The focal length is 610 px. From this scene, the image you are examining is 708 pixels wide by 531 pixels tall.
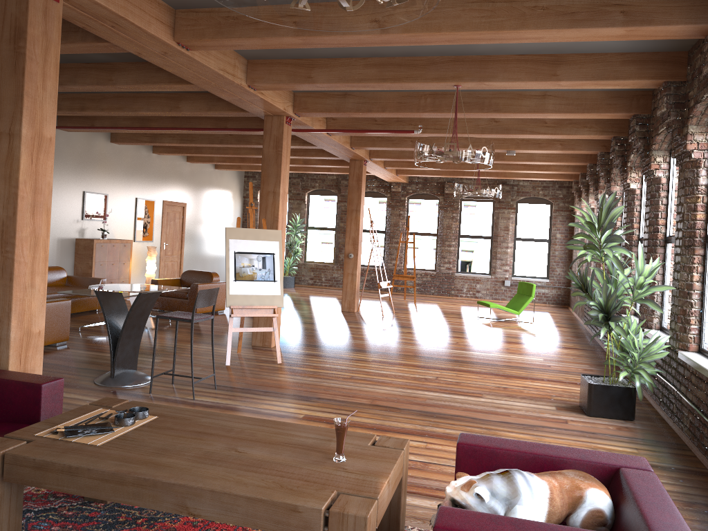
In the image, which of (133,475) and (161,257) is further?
(161,257)

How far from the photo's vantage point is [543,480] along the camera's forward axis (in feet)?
8.16

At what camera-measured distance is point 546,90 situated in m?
7.23

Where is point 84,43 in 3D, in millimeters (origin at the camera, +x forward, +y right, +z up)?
(5462, -2408, 1730)

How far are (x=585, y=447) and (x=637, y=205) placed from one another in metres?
4.52

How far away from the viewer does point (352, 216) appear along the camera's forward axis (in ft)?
40.7

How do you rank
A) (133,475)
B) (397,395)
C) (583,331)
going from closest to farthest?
(133,475) → (397,395) → (583,331)

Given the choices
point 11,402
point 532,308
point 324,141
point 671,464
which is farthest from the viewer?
point 532,308

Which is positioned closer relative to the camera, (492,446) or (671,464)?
(492,446)

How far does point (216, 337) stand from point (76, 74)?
3.88 m

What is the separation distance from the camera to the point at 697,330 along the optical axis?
540 cm

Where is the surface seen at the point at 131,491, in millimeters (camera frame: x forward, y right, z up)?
(2423, -879, -1008)

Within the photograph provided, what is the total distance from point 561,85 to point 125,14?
398 cm

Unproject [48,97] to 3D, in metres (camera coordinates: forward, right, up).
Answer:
(4.04, -2.02, 0.92)

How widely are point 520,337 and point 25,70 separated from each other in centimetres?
857

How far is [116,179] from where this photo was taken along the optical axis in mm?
12422

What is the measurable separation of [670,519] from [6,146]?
4.05 m

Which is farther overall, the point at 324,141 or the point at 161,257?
the point at 161,257

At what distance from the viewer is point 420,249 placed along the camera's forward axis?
17067mm

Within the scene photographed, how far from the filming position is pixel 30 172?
155 inches

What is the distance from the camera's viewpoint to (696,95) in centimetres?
525

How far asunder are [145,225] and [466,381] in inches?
355

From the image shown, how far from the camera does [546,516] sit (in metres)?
2.41
